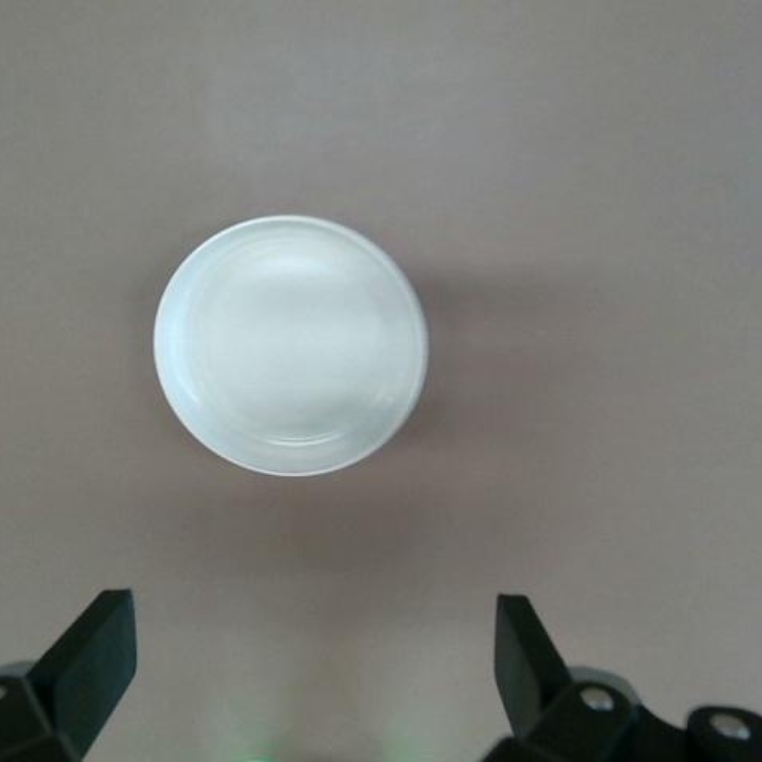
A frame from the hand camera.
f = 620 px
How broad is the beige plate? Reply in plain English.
8.0in wide.
